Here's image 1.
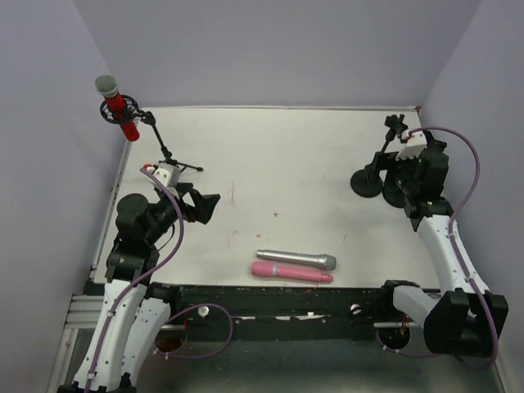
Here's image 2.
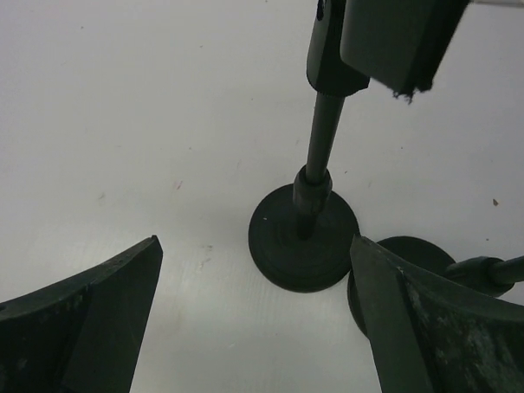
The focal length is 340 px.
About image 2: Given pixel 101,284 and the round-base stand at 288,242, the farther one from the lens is the round-base stand at 288,242.
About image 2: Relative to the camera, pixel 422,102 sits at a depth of 39 cm.
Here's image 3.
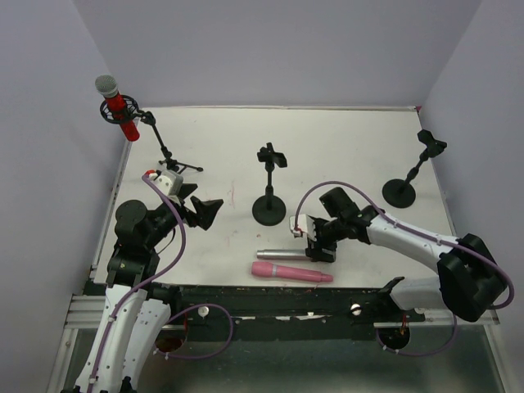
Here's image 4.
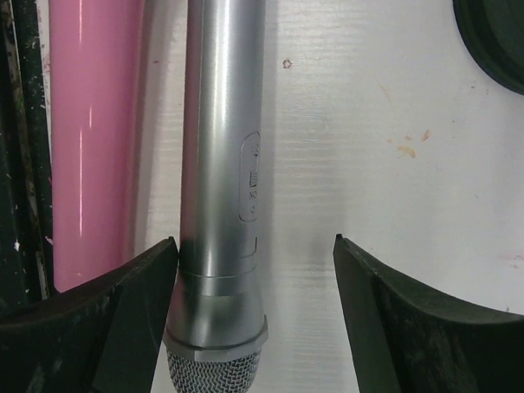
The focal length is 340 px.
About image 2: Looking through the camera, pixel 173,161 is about 38 cm away.
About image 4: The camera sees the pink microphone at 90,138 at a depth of 14 cm.
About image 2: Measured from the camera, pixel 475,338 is 6 cm away.
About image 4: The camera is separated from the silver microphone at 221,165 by 14 cm.
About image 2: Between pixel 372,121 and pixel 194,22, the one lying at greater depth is pixel 194,22.
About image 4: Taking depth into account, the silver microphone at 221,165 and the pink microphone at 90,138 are 6 cm apart.
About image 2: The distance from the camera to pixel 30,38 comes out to 46 cm.
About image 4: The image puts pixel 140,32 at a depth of 14 cm.
